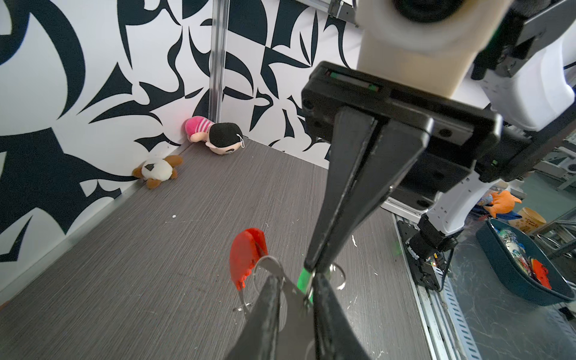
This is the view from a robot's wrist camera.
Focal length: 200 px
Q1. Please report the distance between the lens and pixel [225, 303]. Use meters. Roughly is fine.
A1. 0.36

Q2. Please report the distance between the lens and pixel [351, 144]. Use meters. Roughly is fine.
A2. 0.10

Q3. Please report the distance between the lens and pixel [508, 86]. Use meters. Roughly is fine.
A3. 0.22

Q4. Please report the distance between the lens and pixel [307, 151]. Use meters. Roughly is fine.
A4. 0.84

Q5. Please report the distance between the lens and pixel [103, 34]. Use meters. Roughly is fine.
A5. 0.34

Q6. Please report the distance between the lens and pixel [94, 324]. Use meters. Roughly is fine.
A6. 0.30

